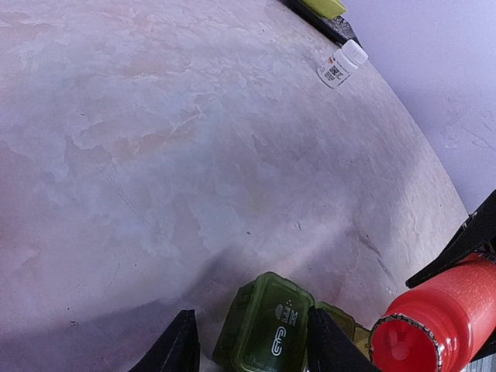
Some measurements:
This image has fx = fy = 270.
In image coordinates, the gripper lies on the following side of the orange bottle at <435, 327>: left.
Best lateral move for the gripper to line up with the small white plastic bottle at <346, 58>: right.
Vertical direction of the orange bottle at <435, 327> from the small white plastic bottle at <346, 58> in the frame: down
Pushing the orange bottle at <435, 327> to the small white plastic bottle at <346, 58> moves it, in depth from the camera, farther
